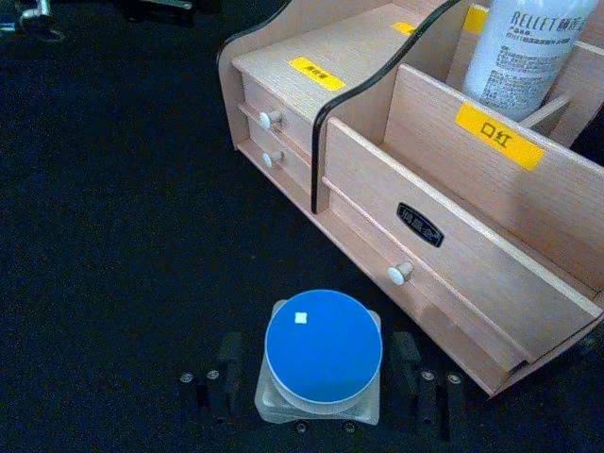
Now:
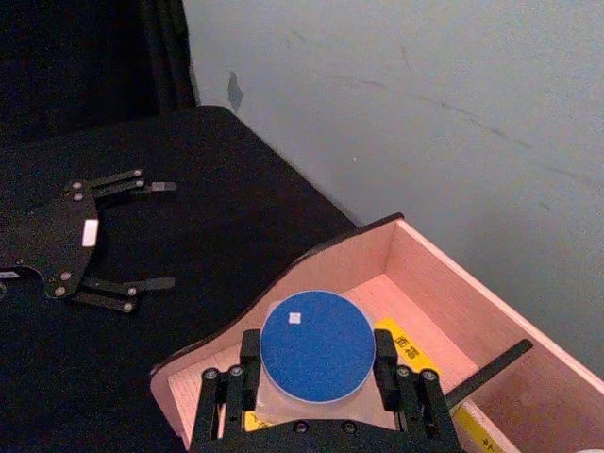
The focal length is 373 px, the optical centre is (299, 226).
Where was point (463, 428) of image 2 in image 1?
[470, 32]
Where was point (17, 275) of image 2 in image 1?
out of view
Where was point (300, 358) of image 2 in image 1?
moved
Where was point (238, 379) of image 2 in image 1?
on the gripper
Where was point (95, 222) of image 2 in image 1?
out of view
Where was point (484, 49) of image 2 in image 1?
out of view
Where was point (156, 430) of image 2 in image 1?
[214, 149]
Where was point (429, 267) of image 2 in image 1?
out of view
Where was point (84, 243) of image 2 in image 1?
out of view
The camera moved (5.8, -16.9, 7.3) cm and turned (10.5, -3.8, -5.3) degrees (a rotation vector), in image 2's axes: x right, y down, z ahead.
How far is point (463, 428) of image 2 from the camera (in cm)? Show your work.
In image 1: (470, 32)
Lens distortion: small
Corrected for the turn = (470, 32) rotated by (-10.5, 3.8, 5.3) degrees = (501, 124)
Disparity in y = 124 - 428 = -304 px
Pixels from centre = 124 - 226 = -102 px
Depth = (focal length * move down - pixels from centre * move ahead) / disparity = (373 * (-16.9) - (-102) * 7.3) / (-304) = (-6303.7 - (-744.6)) / (-304) = -5559.1 / (-304) = 18.3 cm
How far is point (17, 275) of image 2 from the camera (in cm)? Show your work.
In image 1: out of view, so can't triangulate
Depth: about 24.2 cm
